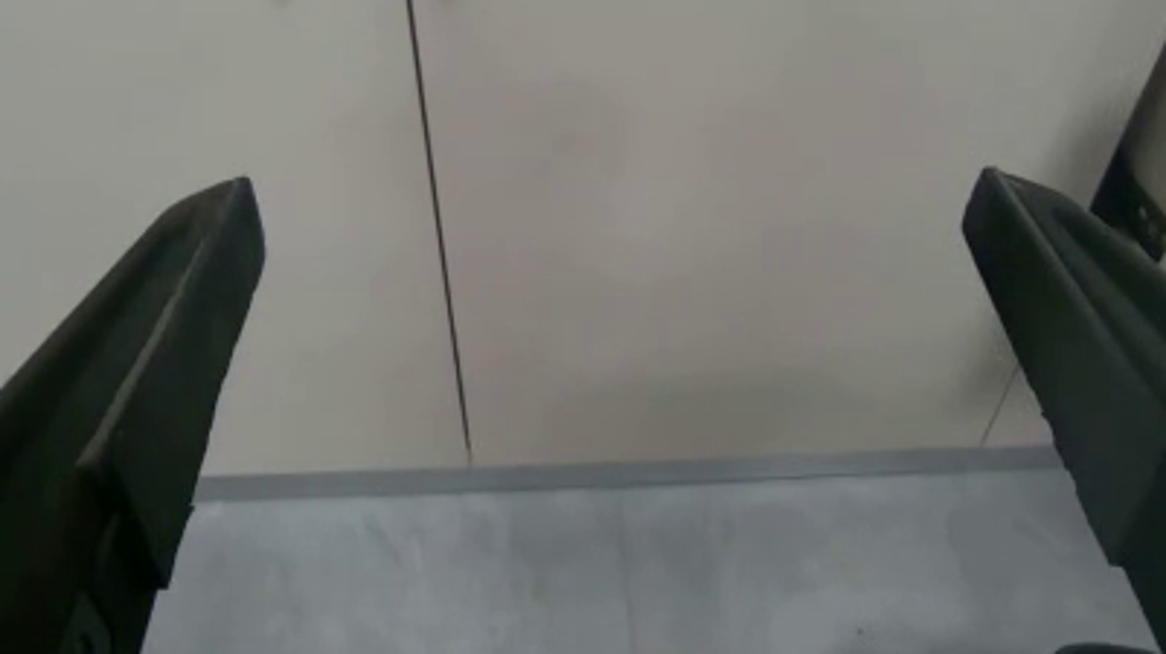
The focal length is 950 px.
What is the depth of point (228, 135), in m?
0.49
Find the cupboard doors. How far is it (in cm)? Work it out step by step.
Pixel: (725, 65)
Opposite edges: (434, 90), (1138, 90)
Apparent size = 1138 - 434 = 704 px
True size ~ 37.0 cm
Distance from the camera = focal length * true size / apparent size = 950 * 37.0 / 704 = 49.9 cm
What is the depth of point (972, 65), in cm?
48.0
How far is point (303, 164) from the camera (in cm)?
50.5
